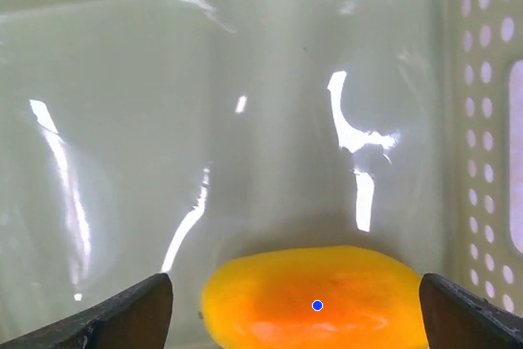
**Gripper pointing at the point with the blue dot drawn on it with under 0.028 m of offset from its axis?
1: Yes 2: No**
2

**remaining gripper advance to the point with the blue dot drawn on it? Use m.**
0.014 m

